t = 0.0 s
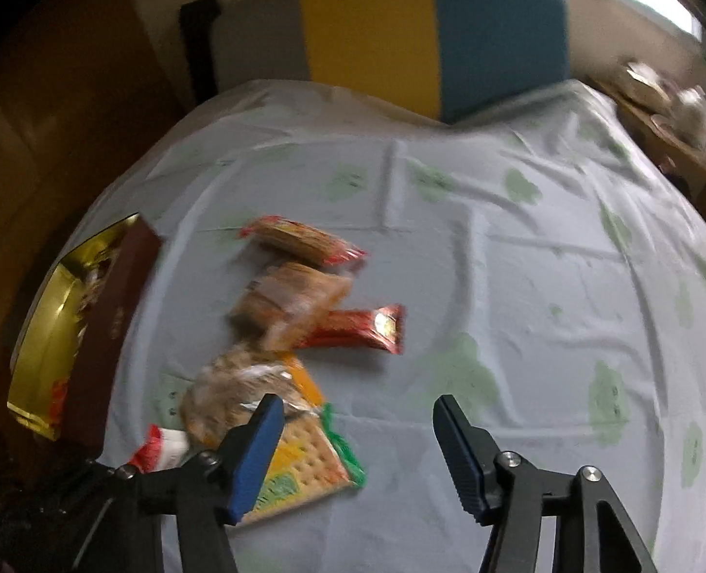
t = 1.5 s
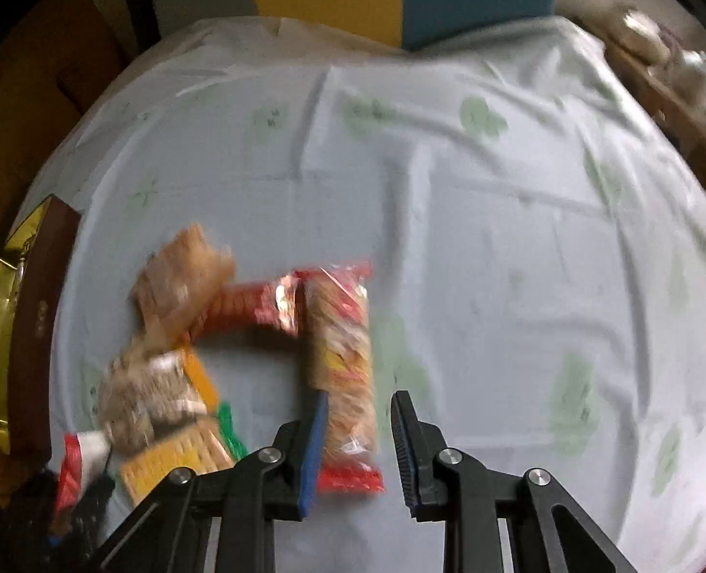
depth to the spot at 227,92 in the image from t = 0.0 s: 0.778 m
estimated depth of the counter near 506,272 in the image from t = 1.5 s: 0.168 m
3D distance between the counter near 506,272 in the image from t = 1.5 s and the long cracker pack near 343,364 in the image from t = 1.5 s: 0.114 m
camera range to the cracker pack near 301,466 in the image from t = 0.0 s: 0.144 m
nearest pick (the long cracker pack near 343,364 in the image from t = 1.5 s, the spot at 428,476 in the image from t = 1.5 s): the spot at 428,476 in the image from t = 1.5 s
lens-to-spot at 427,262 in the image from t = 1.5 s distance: 0.175 m
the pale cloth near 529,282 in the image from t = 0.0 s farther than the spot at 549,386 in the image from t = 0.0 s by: 0.048 m
